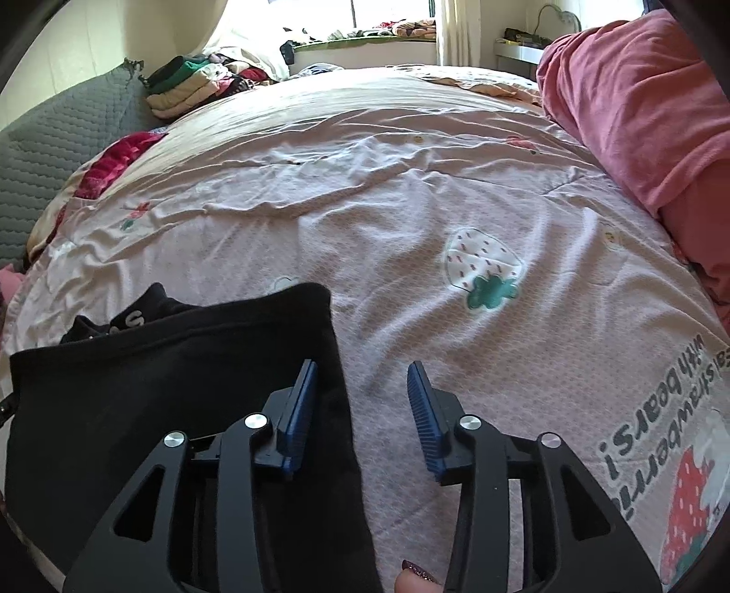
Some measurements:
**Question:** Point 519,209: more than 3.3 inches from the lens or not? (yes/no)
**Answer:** Yes

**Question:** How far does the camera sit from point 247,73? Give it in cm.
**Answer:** Around 131.1 centimetres

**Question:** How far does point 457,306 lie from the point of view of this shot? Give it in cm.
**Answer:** Around 15.4 centimetres

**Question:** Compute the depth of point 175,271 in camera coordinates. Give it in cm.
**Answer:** Around 22.6 centimetres

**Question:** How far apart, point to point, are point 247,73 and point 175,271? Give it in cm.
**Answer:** Around 195.1 centimetres

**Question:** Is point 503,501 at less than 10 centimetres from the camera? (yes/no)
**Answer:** Yes

